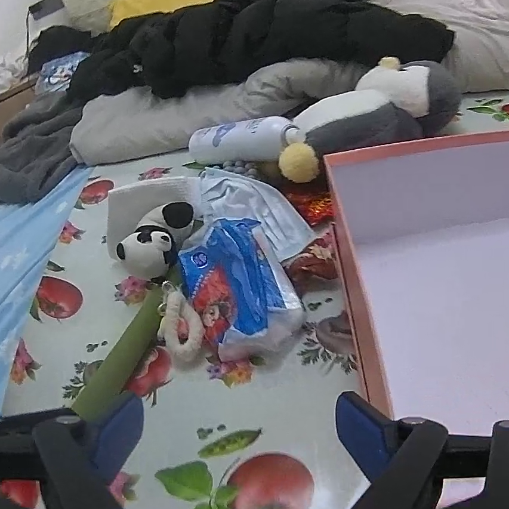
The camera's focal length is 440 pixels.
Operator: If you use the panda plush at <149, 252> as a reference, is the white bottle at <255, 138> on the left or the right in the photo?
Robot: Right.
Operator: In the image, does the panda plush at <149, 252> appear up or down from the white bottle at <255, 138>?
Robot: Down.
